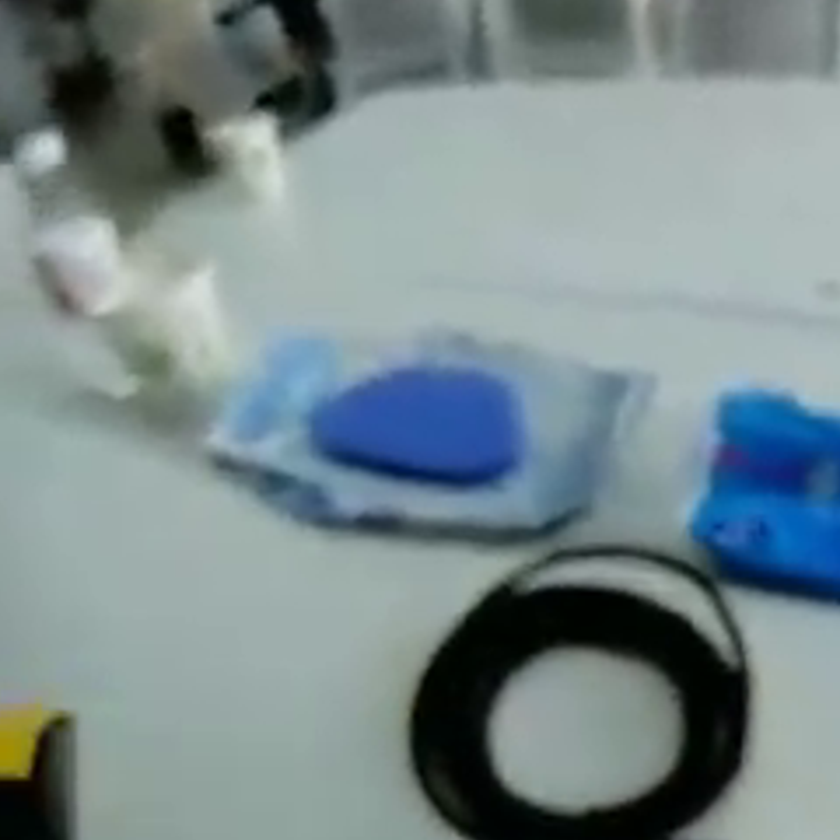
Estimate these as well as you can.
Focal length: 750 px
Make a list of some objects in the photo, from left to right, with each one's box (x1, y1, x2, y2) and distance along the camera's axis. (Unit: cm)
1. white paper cup: [32, 214, 126, 315], 39.9 cm
2. white paper cup: [91, 262, 231, 392], 37.9 cm
3. white paper cup: [206, 112, 287, 203], 70.9 cm
4. blue wet wipes pack: [206, 332, 648, 539], 33.8 cm

